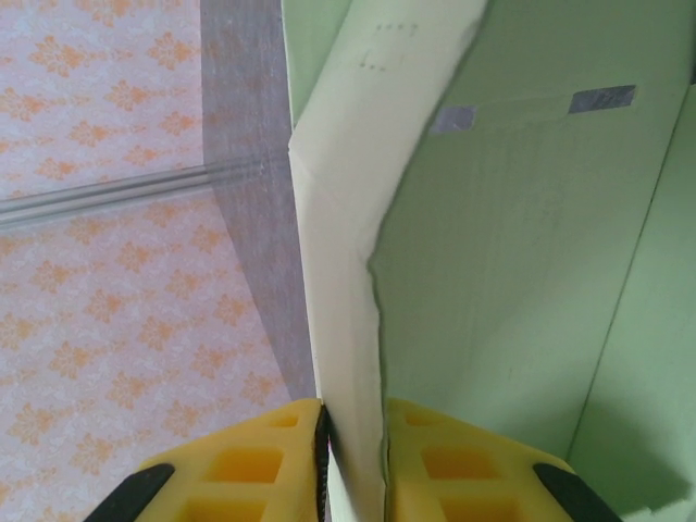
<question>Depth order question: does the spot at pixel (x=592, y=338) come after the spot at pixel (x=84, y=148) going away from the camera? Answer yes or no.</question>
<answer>No</answer>
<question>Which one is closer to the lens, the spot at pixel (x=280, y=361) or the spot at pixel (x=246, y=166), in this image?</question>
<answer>The spot at pixel (x=246, y=166)</answer>
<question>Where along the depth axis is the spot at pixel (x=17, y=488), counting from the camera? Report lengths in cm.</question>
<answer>56.7 cm</answer>
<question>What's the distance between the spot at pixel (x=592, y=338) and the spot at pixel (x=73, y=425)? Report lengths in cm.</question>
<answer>70.1 cm</answer>
